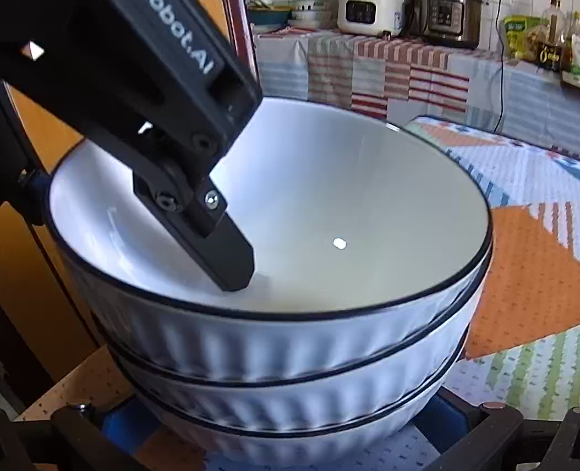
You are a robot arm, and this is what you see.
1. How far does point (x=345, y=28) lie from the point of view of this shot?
135.7 cm
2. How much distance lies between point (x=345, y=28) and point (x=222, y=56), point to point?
149.2 cm
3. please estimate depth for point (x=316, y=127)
13.9 cm
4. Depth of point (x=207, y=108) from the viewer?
7.4 cm
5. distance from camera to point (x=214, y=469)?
12.8 cm
